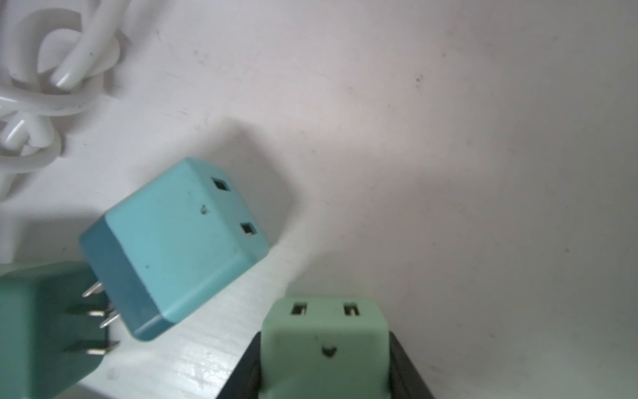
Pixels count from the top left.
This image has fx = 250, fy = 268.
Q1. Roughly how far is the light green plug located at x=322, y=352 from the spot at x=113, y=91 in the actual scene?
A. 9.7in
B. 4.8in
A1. B.

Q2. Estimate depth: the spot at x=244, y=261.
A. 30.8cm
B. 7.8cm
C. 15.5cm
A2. B.

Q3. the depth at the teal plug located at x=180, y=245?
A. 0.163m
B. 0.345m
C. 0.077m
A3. C.

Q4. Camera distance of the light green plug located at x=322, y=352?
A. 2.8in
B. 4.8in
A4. A.

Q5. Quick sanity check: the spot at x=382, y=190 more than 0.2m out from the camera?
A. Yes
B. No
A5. B.

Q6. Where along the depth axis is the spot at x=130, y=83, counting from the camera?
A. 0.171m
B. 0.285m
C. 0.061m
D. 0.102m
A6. D.

